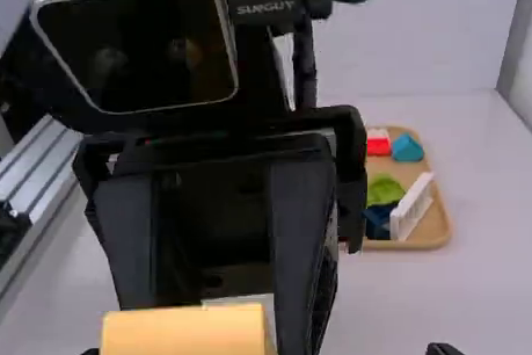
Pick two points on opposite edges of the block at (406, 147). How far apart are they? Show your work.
Real span ≈ 4.1 cm
Opposite edges: (392, 147), (422, 147)
Span in the image = 422 - 392 = 30 px
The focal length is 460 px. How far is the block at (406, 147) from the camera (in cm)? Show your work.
Distance from the camera = focal length · real span / span in the image = 460 · 4.1 / 30 = 62.9 cm
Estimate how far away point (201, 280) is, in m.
0.174
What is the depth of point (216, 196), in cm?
15.2
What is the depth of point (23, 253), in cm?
51.2
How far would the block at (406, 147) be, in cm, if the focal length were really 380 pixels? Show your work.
Distance from the camera = focal length · real span / span in the image = 380 · 4.1 / 30 = 51.9 cm
